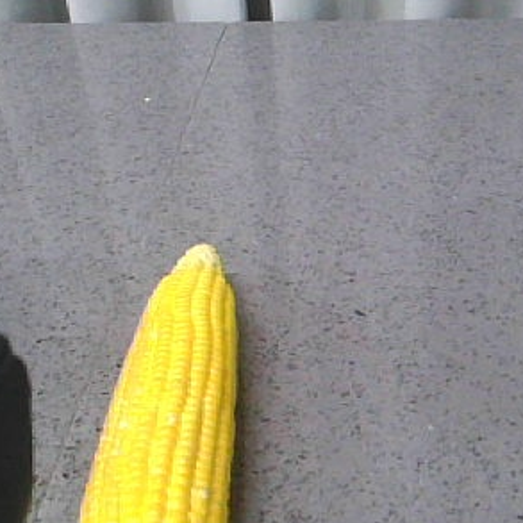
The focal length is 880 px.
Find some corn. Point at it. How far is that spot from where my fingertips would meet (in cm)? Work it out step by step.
Where the fingertips would meet: pixel (320, 390), depth ≈ 11.7 cm
Corn: pixel (154, 507), depth ≈ 29.5 cm
Ahead = object depth − fingertip depth = 29.5 − 11.7 = 17.8 cm
Right of the fingertips ≈ -5.1 cm
Down from the fingertips ≈ 8.8 cm
Straight-line distance = √(ahead² + right² + down²) = √(17.8² + (-5.1)² + 8.8²) = 20.5 cm
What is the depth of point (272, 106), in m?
0.62
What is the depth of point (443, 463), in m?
0.36
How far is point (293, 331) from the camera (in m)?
0.43
